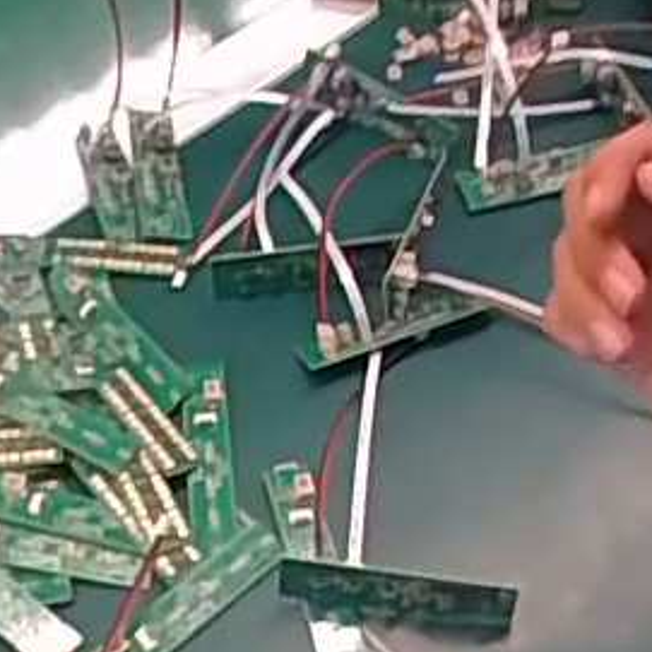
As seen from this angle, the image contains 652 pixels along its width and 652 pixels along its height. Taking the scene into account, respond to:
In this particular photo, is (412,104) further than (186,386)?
Yes

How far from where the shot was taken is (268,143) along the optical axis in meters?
0.62

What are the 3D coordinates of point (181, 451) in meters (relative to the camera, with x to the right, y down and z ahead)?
(-0.056, 0.048, 0.529)

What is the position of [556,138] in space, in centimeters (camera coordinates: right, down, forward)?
(10.5, -8.6, 63.1)

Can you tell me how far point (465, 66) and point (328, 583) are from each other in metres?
0.29

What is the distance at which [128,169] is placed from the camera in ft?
2.04

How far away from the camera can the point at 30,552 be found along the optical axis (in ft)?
1.65

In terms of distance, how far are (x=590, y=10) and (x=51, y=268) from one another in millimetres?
304

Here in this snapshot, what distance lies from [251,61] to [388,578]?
308mm

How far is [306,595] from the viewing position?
48.8 centimetres

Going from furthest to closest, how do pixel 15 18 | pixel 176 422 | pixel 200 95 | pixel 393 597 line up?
1. pixel 15 18
2. pixel 200 95
3. pixel 176 422
4. pixel 393 597

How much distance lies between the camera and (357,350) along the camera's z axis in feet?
1.82

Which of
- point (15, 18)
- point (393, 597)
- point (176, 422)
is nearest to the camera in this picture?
point (393, 597)

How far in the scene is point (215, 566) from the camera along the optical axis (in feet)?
1.64

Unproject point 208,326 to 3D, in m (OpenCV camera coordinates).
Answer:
(-0.049, 0.000, 0.571)

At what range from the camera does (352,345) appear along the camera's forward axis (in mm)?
556

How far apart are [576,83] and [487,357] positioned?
0.16 m

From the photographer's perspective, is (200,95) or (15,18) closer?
(200,95)

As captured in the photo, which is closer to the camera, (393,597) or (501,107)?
(393,597)

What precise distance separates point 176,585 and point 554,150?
26.8cm

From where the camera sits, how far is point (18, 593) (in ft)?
1.62

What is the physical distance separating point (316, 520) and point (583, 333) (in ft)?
0.54

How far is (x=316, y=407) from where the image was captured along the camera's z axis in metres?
0.55
